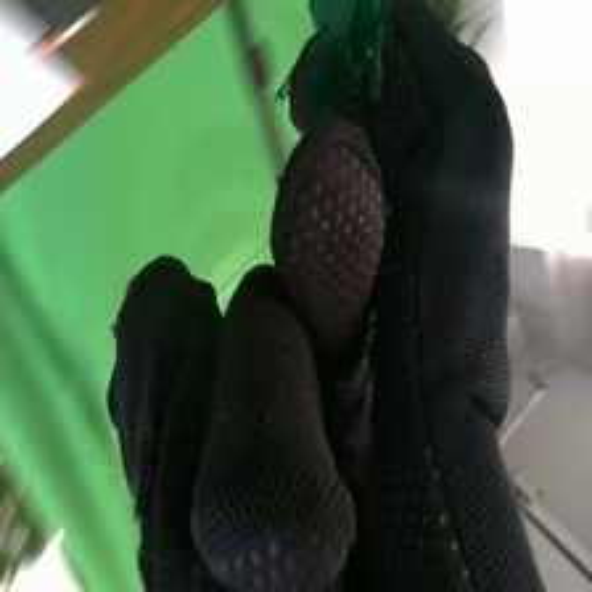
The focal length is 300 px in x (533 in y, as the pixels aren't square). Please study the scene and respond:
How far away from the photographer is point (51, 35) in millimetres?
227

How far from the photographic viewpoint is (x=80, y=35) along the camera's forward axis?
0.805 ft

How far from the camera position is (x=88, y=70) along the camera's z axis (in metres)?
0.285

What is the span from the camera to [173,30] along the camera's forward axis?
337 mm

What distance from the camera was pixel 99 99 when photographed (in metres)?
0.332

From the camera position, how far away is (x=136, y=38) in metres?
0.301

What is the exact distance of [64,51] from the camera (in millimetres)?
247
